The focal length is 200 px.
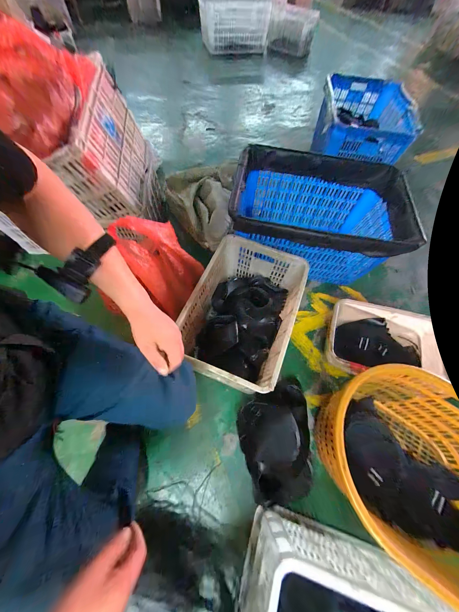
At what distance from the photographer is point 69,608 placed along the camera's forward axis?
24.2cm

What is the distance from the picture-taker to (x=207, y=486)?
0.71 meters

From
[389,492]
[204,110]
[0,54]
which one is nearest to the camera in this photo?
[0,54]

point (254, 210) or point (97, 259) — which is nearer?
point (97, 259)

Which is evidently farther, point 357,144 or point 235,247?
point 357,144

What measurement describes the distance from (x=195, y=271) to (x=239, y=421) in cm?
60.0

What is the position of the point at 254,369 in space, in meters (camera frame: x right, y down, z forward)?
(0.098, 0.247, 0.779)

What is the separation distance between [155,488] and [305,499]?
52.8 cm

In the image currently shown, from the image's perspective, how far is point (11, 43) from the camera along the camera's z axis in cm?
53.8

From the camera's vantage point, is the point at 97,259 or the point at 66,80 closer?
the point at 97,259

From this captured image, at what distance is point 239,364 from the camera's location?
797mm

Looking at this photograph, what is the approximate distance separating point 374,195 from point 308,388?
3.310 ft

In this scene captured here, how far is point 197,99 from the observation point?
6.417 feet

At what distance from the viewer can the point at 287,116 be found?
196.2cm

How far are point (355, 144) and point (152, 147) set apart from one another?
1352mm

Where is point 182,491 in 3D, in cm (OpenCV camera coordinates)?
(-16.4, 64.9, 70.3)

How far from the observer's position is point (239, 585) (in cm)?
53.4

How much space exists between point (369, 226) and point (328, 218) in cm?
21.8

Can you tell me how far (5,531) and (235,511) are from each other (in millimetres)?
615

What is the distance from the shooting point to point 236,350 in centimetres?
81.7

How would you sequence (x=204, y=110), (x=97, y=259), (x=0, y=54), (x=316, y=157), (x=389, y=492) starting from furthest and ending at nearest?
(x=204, y=110) → (x=316, y=157) → (x=389, y=492) → (x=0, y=54) → (x=97, y=259)

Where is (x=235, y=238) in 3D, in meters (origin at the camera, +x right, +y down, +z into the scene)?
(0.025, -0.276, 0.820)

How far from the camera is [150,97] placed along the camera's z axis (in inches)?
76.85
